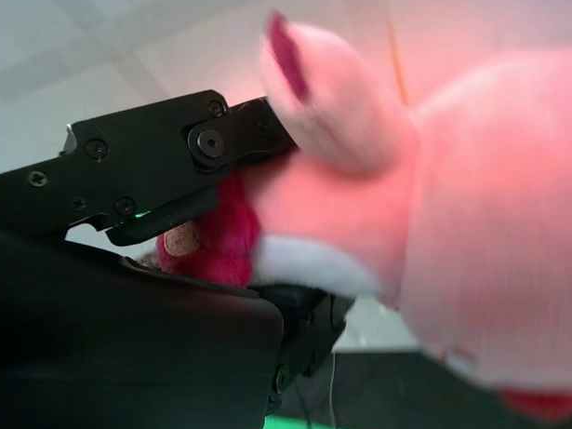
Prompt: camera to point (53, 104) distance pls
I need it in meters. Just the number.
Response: 0.162

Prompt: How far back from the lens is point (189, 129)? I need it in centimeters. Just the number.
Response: 8.1

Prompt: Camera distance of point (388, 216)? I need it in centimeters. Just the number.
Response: 8.4

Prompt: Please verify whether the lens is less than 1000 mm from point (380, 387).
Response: Yes.

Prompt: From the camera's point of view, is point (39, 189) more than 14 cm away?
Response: No.

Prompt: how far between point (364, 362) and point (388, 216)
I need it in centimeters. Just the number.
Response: 82.1

